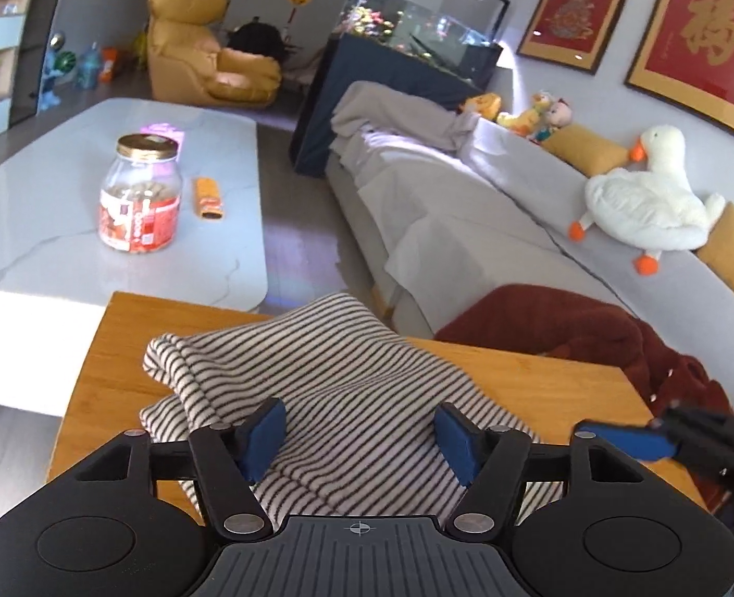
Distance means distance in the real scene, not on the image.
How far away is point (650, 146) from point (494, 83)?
4.458 feet

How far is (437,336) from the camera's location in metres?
0.824

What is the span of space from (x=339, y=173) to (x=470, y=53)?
1.281m

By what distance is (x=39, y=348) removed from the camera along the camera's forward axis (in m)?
0.377

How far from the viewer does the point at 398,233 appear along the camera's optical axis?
1.184m

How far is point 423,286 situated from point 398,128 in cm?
124.8

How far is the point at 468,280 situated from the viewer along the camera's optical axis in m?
0.854

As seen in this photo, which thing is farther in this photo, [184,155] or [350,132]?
[350,132]

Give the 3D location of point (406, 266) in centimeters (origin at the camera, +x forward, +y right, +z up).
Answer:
(108.0, 10.9, 8.8)

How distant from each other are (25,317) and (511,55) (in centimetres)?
267.6

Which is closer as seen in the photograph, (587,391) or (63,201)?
(587,391)

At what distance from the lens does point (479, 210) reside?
3.820ft

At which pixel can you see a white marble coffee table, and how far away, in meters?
(45, 243), 0.402 meters

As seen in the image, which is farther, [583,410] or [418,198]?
[418,198]

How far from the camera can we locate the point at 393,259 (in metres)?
1.116

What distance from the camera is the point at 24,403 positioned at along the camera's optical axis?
1.421 ft

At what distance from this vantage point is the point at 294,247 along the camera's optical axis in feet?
4.884

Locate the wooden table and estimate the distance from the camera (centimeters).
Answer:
[117, 337], 21.3 centimeters

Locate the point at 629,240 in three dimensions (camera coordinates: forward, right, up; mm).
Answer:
(1024, 826, 191)

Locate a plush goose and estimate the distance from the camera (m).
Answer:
(649, 202), 0.991 m

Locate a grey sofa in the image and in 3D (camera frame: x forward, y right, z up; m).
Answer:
(487, 222), at (1.103, 0.355, 0.224)

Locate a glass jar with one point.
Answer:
(141, 202)

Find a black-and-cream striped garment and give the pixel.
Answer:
(326, 384)
